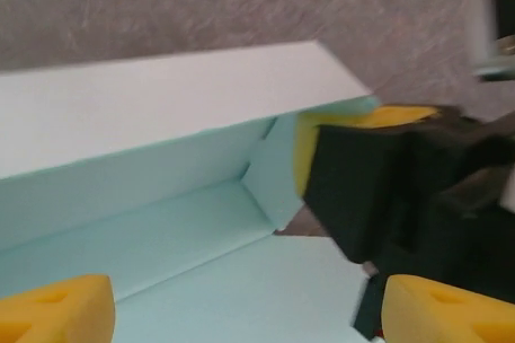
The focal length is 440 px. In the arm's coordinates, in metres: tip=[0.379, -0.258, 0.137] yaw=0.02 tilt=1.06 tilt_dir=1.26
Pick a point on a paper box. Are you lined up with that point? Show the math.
Paper box: pixel (139, 170)
Spot straight below the gripper: (105, 340)
Gap right in the image ≈ -0.003 m
Gap up in the image ≈ 0.066 m
Image right, in the arm's axes = (cos(yaw), sin(yaw)) = (cos(0.02), sin(0.02)) = (1.000, 0.020)
Image up, in the arm's axes = (-sin(yaw), cos(yaw)) = (-0.020, 1.000)
Move = gap right × image right + gap up × image up = -0.003 × (1.000, 0.020) + 0.066 × (-0.020, 1.000) = (-0.004, 0.066) m
Target = tip + move = (0.379, -0.258) + (-0.004, 0.066) = (0.375, -0.192) m
Distance to move = √((-0.004)² + 0.066²) = 0.066 m
Lined up (within 0.02 m)? 0.066 ≥ 0.02, so no
